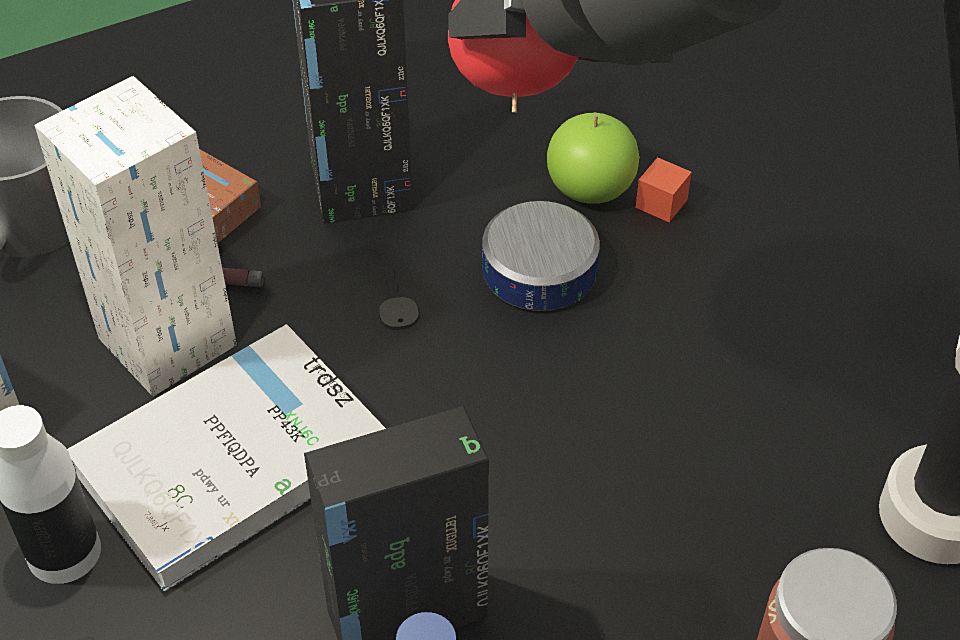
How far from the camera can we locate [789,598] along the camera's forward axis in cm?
76.7

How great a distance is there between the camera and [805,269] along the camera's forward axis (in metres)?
1.091

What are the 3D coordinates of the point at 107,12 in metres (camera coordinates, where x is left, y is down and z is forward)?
(0.666, -0.550, 2.633)

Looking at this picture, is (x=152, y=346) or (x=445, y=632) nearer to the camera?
(x=445, y=632)

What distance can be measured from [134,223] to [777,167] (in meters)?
0.522

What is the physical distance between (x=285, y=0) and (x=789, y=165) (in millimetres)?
468

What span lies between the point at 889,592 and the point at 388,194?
0.504 m

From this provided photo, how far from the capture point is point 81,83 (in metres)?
1.229

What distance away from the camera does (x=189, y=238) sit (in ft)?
3.090

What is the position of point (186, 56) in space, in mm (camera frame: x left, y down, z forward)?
(250, -224, 1252)

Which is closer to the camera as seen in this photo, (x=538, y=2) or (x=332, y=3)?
(x=538, y=2)

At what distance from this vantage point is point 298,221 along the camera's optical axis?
3.684 feet

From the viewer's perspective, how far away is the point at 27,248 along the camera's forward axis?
3.583 ft

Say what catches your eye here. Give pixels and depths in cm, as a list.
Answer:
- box [140,231]: 90.7 cm
- key [397,306]: 106.2 cm

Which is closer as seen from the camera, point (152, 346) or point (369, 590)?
point (369, 590)

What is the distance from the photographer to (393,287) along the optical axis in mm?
1074

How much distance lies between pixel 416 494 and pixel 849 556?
23.3 cm

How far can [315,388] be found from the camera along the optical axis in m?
0.989
